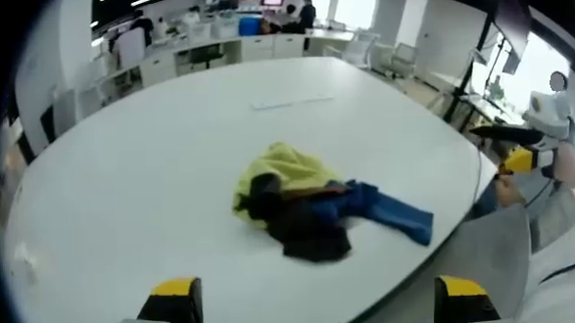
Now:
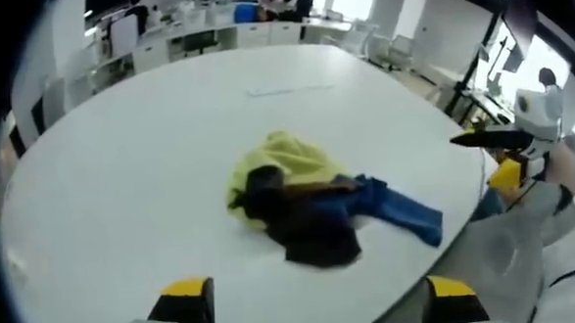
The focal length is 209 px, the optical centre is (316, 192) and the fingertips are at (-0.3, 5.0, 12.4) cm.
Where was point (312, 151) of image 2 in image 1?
[308, 159]
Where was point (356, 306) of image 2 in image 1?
[346, 298]
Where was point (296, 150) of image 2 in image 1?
[293, 159]
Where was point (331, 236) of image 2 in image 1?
[324, 235]
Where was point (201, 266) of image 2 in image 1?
[201, 264]
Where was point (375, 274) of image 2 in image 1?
[365, 270]
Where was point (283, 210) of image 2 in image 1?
[280, 212]
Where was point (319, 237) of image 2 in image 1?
[313, 235]
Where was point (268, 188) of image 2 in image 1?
[266, 192]
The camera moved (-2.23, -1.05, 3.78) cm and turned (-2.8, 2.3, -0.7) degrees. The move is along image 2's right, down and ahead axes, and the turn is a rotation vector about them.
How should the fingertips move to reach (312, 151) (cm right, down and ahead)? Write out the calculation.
Match in image 1: (308, 159)
Lens distortion: small
With the camera's turn undone = (308, 159) rotated by (2.8, -2.3, 0.7) degrees = (300, 148)
Shift in x = 300 - 312 = -12 px
Pixels from centre = 300 - 316 = -16 px
Depth = (focal length * move right - pixels from centre * move ahead) / shift = (209 * (-2.23) - (-16) * 3.78) / (-12) = (-466.07 - (-60.48)) / (-12) = -405.59 / (-12) = 33.8 cm
Right of the camera = (x - centre x) * depth / focal length = (312 - 316) * 33.8 / 209 = -0.6 cm
Down from the camera = (y - centre y) * depth / focal length = (151 - 192) * 33.8 / 209 = -6.6 cm
From the fingertips = (right, down, depth) - fingertips = (-0.6, -6.6, 33.8) - (-0.3, 5.0, 12.4) = (-0.3, -11.6, 21.4) cm
Between the fingers? no
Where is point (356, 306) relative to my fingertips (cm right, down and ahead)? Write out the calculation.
Match in image 1: (346, 298)
Lens distortion: too large to triangulate
Estimated depth ≈ 23.9 cm
Right of the camera ≈ 5.1 cm
Down from the camera ≈ 15.0 cm
From the fingertips = (right, down, depth) - fingertips = (5.1, 15.0, 23.9) - (-0.3, 5.0, 12.4) = (5.4, 10.0, 11.5) cm
Between the fingers? no
